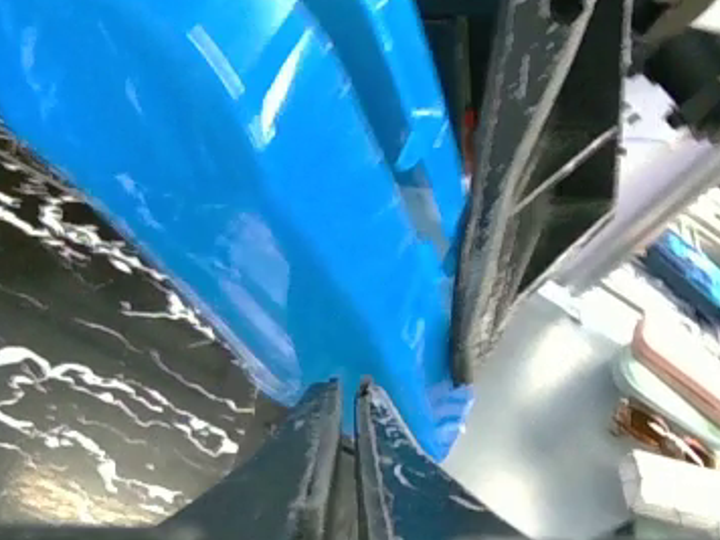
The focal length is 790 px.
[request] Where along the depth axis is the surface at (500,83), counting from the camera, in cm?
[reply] 16.3
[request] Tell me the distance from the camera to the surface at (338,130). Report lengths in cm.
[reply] 11.3
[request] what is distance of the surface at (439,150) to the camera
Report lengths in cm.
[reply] 13.5
